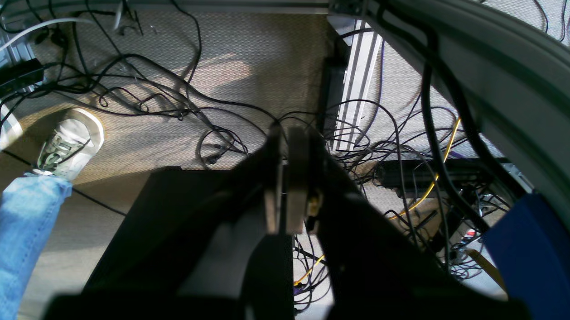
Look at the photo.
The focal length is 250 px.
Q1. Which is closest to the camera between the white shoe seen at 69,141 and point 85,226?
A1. The white shoe seen at 69,141.

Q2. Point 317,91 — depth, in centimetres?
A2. 64.2 cm.

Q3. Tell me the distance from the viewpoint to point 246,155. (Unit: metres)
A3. 0.763 m.

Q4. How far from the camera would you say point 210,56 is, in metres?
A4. 0.593 m.

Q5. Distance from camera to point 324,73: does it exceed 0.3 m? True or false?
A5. True.

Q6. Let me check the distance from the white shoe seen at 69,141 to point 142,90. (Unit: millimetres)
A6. 244 mm.

